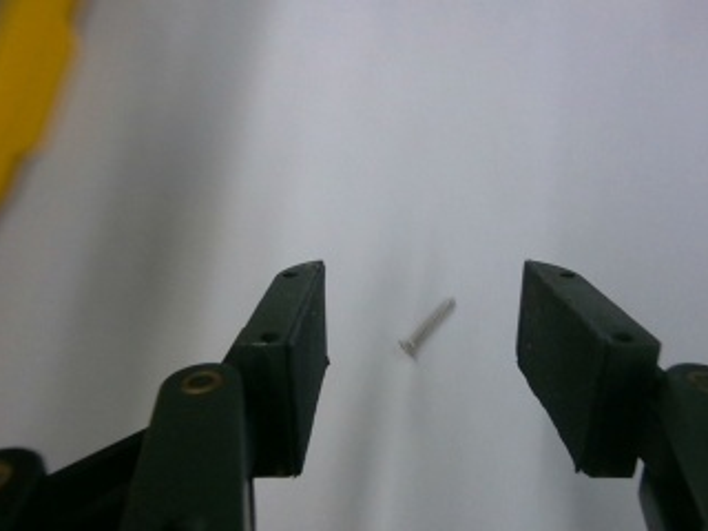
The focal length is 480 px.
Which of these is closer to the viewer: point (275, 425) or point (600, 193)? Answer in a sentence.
Checking point (275, 425) against point (600, 193), the one with less depth is point (275, 425).
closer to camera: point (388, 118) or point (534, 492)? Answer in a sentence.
Between point (388, 118) and point (534, 492), the one that comes first in depth is point (534, 492).
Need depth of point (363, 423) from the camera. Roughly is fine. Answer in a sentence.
Looking through the camera, point (363, 423) is about 16 centimeters away.
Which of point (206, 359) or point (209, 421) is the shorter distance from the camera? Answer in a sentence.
From the camera's viewpoint, the closer of point (206, 359) and point (209, 421) is point (209, 421).
